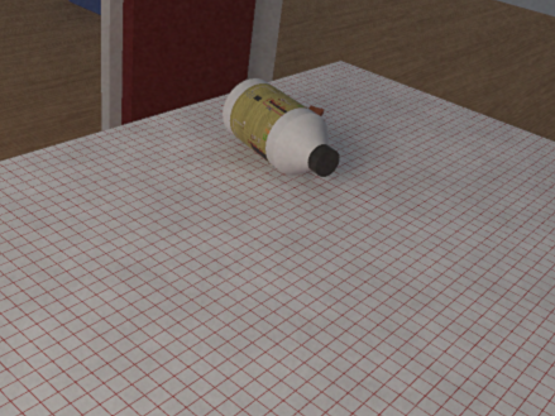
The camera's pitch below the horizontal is 31°.
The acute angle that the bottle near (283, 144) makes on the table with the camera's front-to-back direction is 39°.
